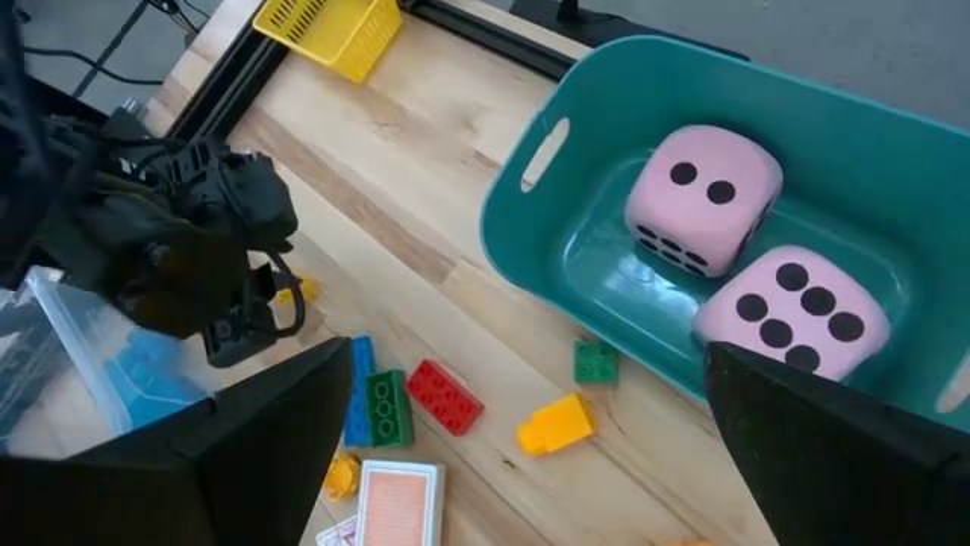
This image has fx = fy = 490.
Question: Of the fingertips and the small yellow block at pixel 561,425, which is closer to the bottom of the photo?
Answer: the small yellow block at pixel 561,425

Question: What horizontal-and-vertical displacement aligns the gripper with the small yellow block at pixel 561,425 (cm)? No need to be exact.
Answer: right: 5, then down: 18

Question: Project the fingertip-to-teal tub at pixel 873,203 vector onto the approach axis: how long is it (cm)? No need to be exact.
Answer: 22

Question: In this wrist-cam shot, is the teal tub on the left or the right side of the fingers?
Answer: right

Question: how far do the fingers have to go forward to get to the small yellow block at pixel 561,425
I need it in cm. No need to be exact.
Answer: 21

